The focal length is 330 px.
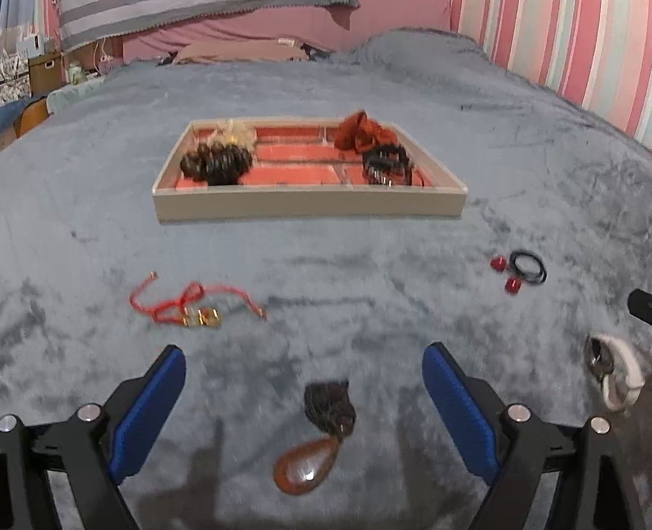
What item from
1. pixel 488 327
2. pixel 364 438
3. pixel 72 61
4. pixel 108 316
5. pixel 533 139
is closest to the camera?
pixel 364 438

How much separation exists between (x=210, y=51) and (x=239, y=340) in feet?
5.379

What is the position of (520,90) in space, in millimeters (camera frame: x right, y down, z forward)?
(561, -483, 704)

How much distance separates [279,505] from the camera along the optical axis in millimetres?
128

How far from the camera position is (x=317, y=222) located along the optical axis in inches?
12.28

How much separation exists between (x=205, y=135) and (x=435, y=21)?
1942 millimetres

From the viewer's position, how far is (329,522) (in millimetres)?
123

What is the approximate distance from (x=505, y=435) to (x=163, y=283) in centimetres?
23.8

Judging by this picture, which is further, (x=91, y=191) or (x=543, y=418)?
(x=91, y=191)

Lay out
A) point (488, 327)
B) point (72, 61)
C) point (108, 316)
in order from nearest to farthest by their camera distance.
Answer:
point (108, 316)
point (488, 327)
point (72, 61)

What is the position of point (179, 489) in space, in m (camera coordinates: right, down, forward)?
(-0.072, 0.117, 0.125)

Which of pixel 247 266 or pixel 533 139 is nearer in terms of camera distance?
pixel 247 266

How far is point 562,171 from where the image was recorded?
47.9 cm

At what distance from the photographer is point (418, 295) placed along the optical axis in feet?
0.820

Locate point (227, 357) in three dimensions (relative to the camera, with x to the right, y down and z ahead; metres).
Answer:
(-0.061, 0.058, 0.190)

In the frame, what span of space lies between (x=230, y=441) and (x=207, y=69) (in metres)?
1.312

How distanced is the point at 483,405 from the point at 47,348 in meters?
0.258

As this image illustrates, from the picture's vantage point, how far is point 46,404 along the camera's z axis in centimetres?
13.5

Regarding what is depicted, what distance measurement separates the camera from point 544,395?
0.620 ft

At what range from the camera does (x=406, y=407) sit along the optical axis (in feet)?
0.574

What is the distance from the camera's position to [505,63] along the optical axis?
1281 millimetres

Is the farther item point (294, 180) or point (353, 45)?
point (353, 45)

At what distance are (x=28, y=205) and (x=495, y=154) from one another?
2.594 ft
